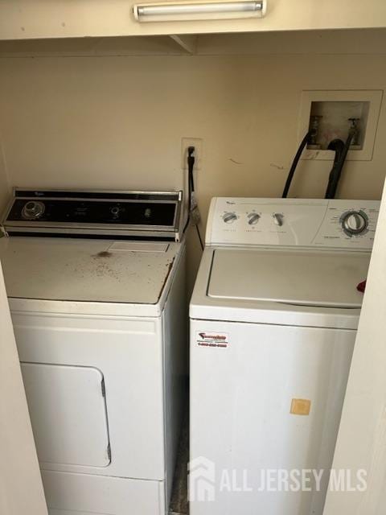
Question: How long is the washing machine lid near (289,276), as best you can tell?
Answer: Looks like 0.48 metres.

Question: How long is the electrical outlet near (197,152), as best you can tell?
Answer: Looks like 0.12 metres.

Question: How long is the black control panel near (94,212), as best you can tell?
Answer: Looks like 0.61 metres.

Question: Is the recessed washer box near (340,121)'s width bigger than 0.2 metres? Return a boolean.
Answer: True

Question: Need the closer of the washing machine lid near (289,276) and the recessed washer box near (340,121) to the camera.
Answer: the washing machine lid

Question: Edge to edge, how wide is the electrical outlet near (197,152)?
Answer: Around 0.08 metres, I'd say.

